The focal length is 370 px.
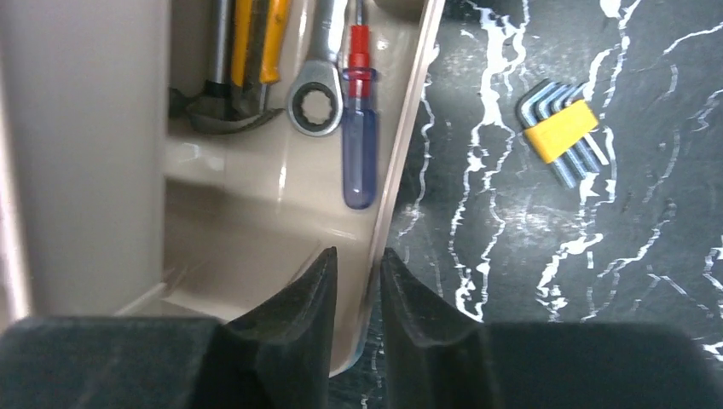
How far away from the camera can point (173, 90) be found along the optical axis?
0.684 feet

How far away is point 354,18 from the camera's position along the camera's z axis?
210mm

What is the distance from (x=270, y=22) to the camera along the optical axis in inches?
8.18

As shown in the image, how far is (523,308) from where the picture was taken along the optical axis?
0.245 metres

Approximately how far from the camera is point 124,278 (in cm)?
14.3

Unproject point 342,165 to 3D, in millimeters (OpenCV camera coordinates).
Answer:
(-12, -27, 234)

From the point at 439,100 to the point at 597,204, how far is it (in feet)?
0.367

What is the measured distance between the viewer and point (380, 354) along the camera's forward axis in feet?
0.910

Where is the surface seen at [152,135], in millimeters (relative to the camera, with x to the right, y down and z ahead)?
(-81, -28, 141)

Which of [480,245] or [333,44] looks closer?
[333,44]

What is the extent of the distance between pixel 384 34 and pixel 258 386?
0.669ft

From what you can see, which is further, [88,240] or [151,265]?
[151,265]

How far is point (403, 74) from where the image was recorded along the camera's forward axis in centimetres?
21.4

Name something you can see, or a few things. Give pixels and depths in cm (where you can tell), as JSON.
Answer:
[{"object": "steel ring wrench", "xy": [314, 104]}, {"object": "black marbled tabletop", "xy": [511, 298], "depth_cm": 24.4}, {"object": "blue-and-red-handled screwdriver", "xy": [358, 162], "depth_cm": 21.7}]

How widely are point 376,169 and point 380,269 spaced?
9.8 centimetres

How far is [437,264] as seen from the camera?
24.9 cm

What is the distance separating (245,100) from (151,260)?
0.366 ft

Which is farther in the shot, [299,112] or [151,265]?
[299,112]
